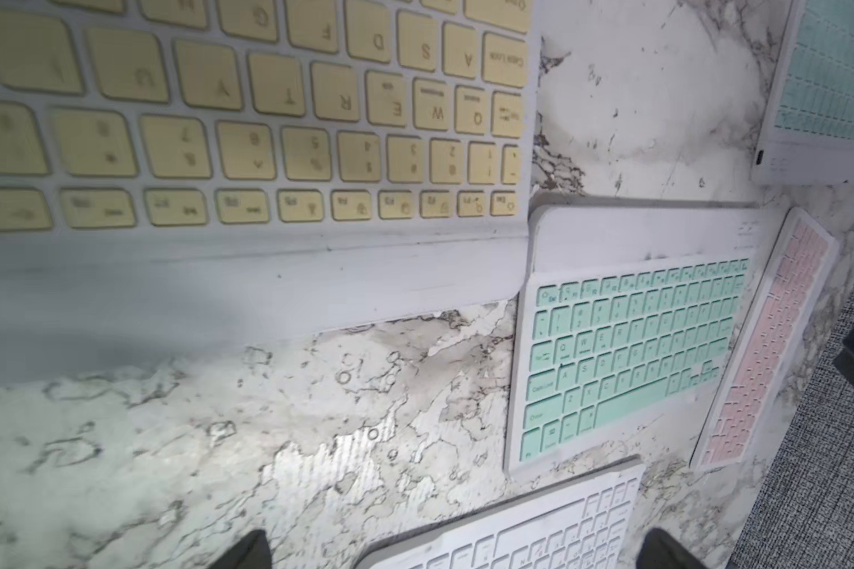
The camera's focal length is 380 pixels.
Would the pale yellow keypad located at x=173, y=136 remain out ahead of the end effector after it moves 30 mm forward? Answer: yes
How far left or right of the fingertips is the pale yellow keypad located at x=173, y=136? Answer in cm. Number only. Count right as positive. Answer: -7.6
